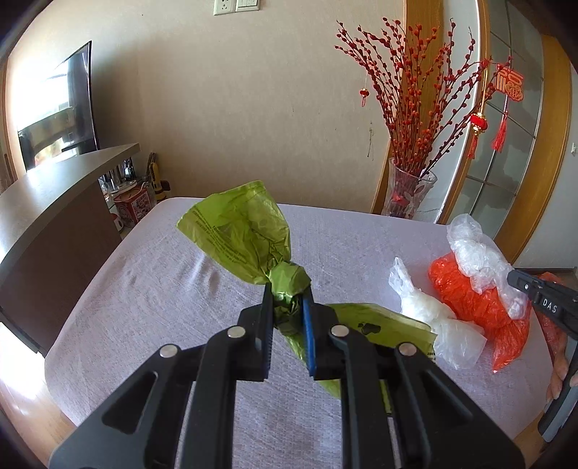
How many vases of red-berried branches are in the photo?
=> One
Distance from camera: which is greater, the tabletop at pixel x=144, y=289 or point x=411, y=78? Use a full sentence.
=> Seen from the camera, of the tabletop at pixel x=144, y=289 and point x=411, y=78 the further one is point x=411, y=78.
Compute the depth of point x=317, y=193 in camera coordinates. Measure in centimeters. Use a full sentence.
=> The depth of point x=317, y=193 is 90.5 cm.
For this image, determine the depth of point x=262, y=321. Measure in centimeters. Use a full sentence.
=> Point x=262, y=321 lies at roughly 8.3 cm from the camera.
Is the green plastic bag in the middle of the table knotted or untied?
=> Knotted
Please tell me whether point x=353, y=187 or point x=276, y=370 is farther from the camera. Use a full sentence.
=> From the camera's viewpoint, the farther of point x=353, y=187 and point x=276, y=370 is point x=353, y=187.
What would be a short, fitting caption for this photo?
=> Robot gripper over plastic bags on a table
